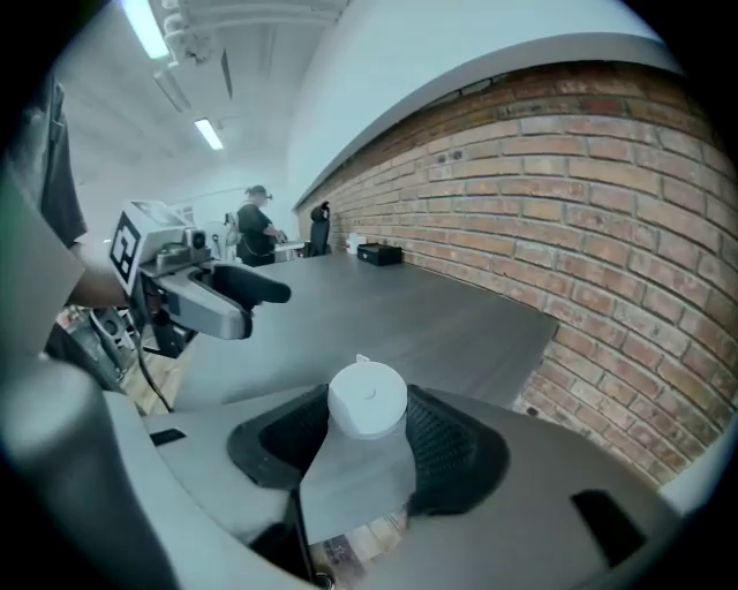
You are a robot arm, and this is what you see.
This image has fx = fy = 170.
Give me the range from the camera to the tape measure @ column 366, row 399. Spell it out.
Four inches.
camera to pixel column 505, row 286 distance pls
Spell it out.
Eighteen inches.
am i right that pixel column 343, row 334 is further from camera than pixel column 373, row 288
No.
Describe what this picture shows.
A gripper holds a white object with a round top near a dark table beside a brick wall, with another gripper to the left and a person standing in the background.
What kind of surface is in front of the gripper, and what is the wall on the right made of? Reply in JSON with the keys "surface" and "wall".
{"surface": "dark grey tabletop", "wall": "brick"}
Pixel column 423, row 314 — depth? Spell it out.
Sixteen inches.
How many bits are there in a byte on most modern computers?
Eight bits
